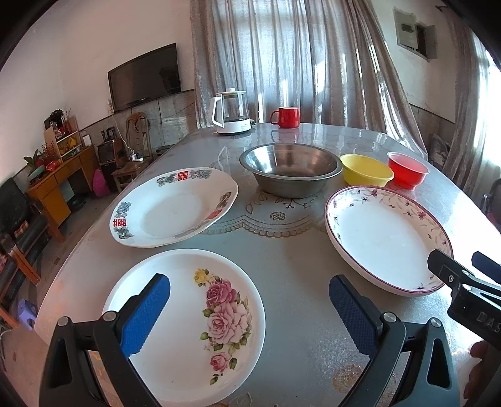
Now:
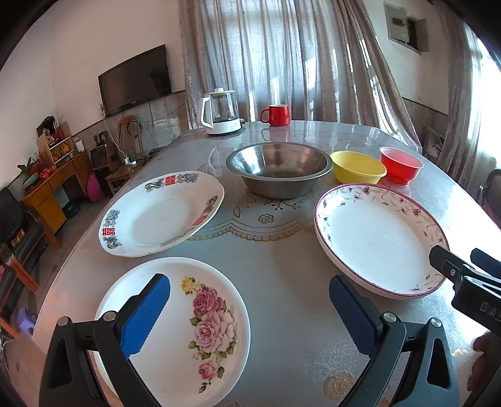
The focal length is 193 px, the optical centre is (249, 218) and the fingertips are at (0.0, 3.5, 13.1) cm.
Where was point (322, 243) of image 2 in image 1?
[333, 240]
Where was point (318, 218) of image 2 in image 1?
[328, 216]
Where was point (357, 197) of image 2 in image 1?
[365, 199]
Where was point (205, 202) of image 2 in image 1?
[218, 198]
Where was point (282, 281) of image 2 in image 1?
[294, 276]
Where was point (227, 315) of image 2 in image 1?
[241, 307]
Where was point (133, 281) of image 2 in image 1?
[145, 273]
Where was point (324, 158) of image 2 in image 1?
[334, 160]
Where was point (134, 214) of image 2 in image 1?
[145, 207]
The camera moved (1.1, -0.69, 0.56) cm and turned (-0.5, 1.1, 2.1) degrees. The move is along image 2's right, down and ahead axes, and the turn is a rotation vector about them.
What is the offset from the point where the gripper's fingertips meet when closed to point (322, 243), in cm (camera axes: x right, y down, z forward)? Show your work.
Match in image 1: (333, 240)
Lens distortion: small
Corrected for the turn = (333, 240) rotated by (0.5, -1.1, -2.1) degrees = (329, 235)
Shift in y = 235 - 243 = -8 px, too small to triangulate
Estimated depth ≈ 17.3 cm
Right of the camera ≈ 6.9 cm
Down from the camera ≈ 2.3 cm
Offset = (right, down, depth) - fingertips = (6.9, 2.3, 17.3) - (0.0, 3.5, 13.1) = (6.9, -1.2, 4.2) cm
Is that point where the fingertips would close? no
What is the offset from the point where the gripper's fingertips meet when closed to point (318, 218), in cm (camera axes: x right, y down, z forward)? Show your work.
Match in image 1: (328, 216)
Lens distortion: small
Corrected for the turn = (328, 216) rotated by (0.5, -1.1, -2.1) degrees = (324, 212)
Shift in x = 324 - 318 = 6 px, too small to triangulate
Estimated depth ≈ 20.7 cm
Right of the camera ≈ 7.8 cm
Down from the camera ≈ 0.0 cm
Offset = (right, down, depth) - fingertips = (7.8, 0.0, 20.7) - (0.0, 3.5, 13.1) = (7.8, -3.5, 7.6) cm
Is that point where the fingertips would close? no
